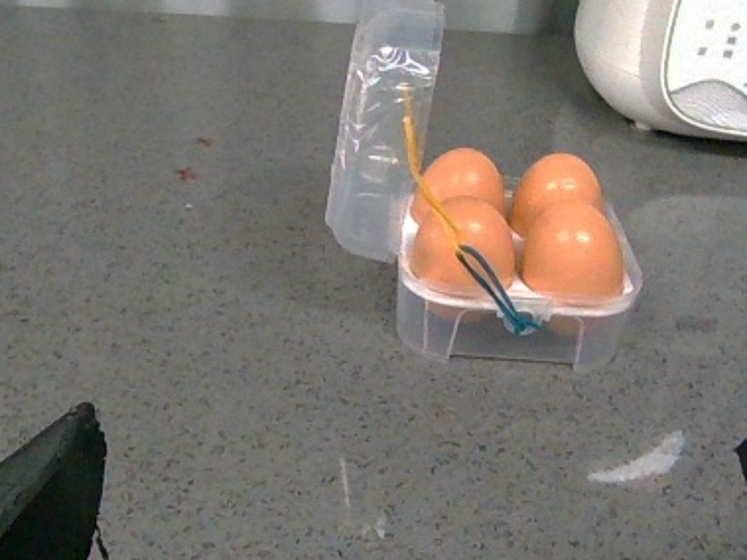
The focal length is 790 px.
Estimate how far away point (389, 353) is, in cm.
33.0
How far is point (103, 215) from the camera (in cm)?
41.7
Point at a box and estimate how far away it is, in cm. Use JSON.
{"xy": [397, 50], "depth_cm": 26.9}
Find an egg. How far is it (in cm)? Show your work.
Pixel: (558, 178)
Opposite edges: (513, 204), (592, 173)
Span in pixels = √((592 - 513)² + (204 - 173)²) = 85 px
Physical span ≈ 3.7 cm
Distance = focal length × physical span / span in pixels = 790 × 3.7 / 85 = 34.4 cm
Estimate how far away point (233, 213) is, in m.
0.425
